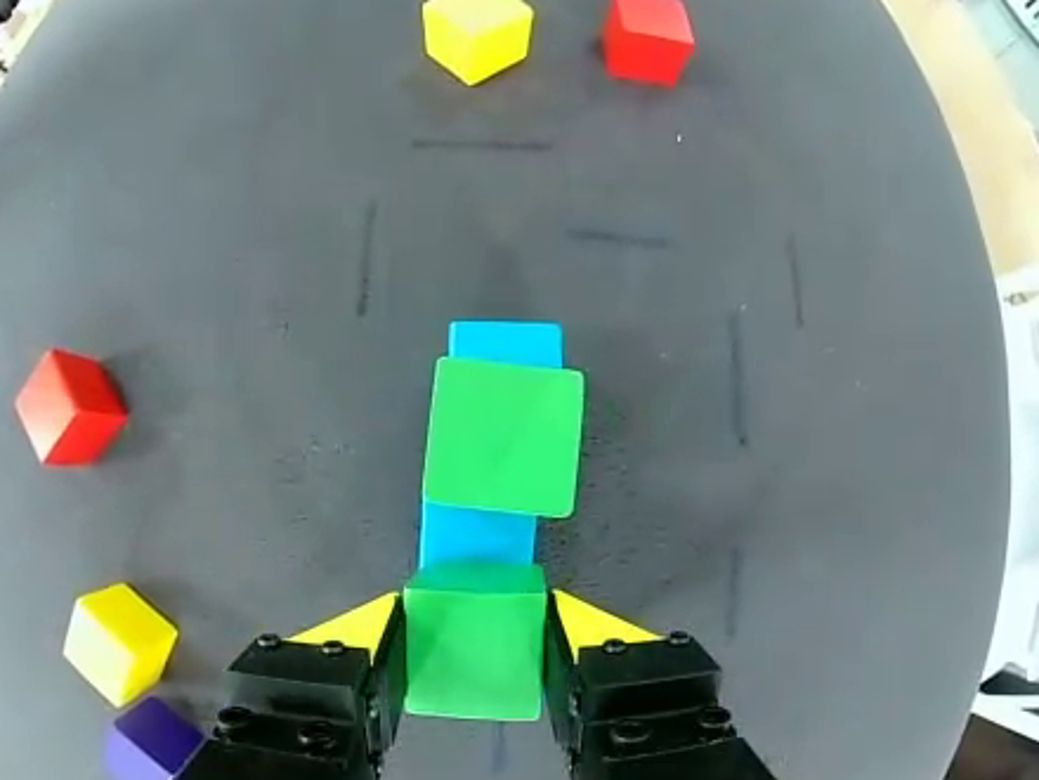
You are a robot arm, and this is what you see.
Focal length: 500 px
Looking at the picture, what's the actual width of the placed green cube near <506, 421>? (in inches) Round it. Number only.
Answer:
1
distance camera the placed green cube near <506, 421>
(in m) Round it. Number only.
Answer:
0.10
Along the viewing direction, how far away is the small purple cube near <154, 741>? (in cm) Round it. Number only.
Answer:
12
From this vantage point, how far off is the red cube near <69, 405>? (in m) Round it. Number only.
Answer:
0.12
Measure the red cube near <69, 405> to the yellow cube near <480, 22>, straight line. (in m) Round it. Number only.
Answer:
0.19
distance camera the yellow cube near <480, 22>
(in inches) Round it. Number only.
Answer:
5
